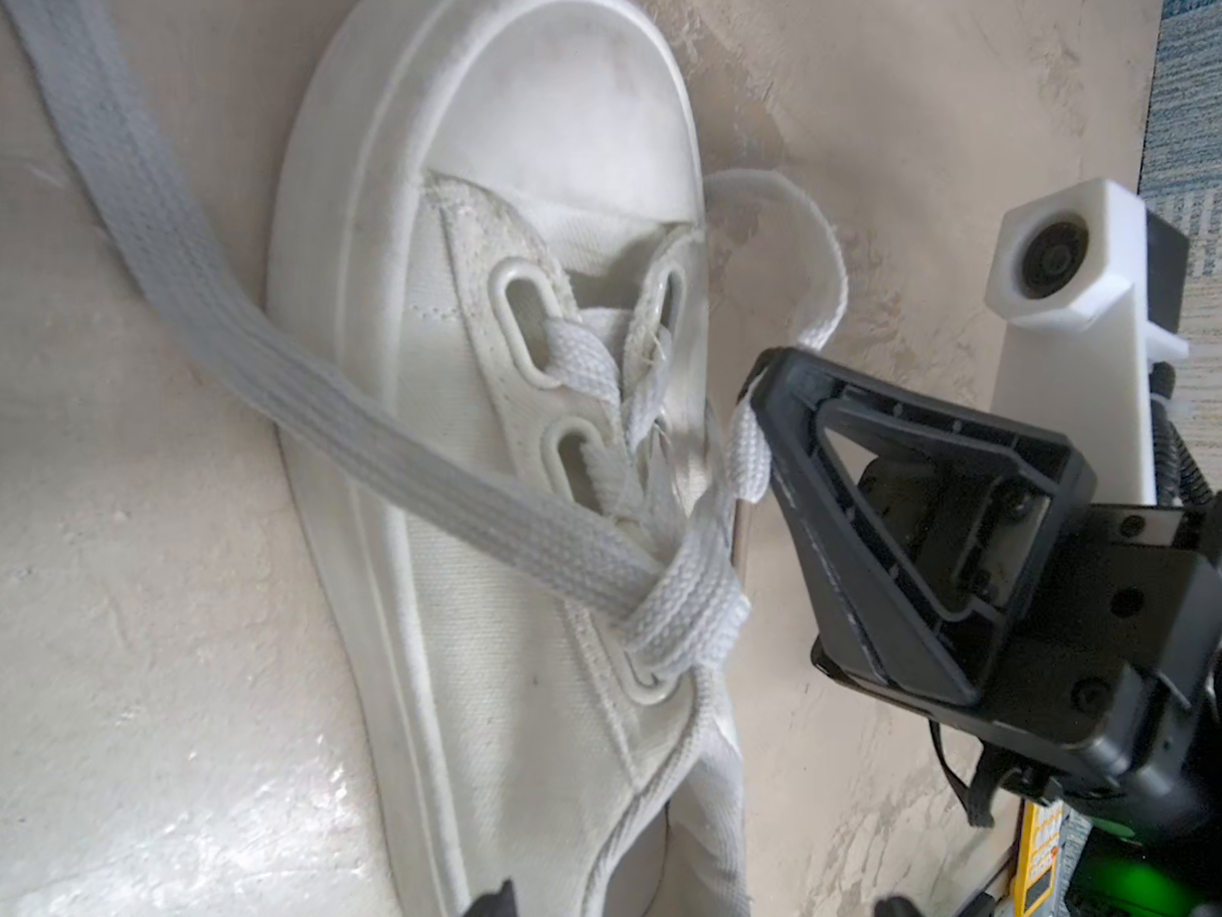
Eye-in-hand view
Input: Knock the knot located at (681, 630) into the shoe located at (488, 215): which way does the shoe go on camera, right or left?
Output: Left.
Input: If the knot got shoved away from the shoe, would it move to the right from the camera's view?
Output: Yes.
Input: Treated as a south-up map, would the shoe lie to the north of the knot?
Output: No.
